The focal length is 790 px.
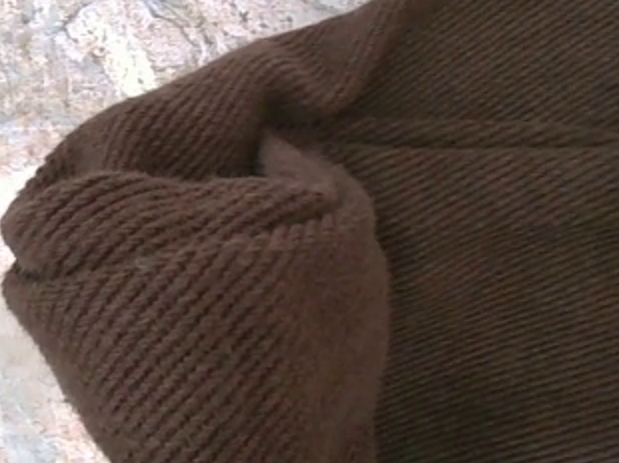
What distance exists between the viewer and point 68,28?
0.140m

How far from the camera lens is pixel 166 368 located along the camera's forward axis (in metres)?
0.073

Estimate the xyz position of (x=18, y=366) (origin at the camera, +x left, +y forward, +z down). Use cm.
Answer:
(5.9, 15.3, 2.7)

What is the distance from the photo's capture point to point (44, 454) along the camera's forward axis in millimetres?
155

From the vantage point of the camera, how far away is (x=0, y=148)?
0.481 feet

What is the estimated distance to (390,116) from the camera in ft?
0.386

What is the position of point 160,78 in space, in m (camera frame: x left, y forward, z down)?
(0.027, 0.139, -0.027)

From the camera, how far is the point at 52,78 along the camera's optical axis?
0.468ft

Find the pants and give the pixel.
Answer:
(200,344)

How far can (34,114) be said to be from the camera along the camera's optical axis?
5.68 inches

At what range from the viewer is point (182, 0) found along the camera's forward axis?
0.136 metres
